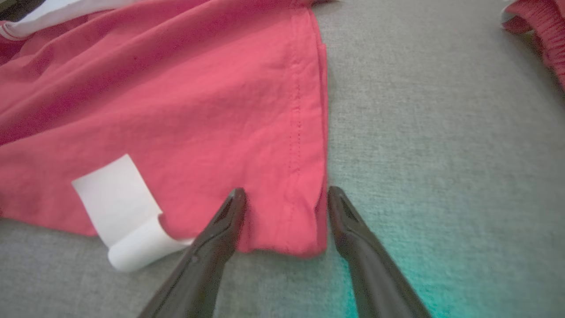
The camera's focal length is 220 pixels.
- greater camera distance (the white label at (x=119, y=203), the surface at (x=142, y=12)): surface at (x=142, y=12)
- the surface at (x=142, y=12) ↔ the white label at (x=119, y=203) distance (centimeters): 16.3
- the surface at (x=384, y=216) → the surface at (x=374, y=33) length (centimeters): 14.7
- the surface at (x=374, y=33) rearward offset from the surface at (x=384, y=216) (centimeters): 7.0
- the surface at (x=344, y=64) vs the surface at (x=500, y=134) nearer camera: surface at (x=500, y=134)
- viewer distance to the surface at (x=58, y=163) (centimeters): 10.2
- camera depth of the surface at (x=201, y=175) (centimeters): 10.6
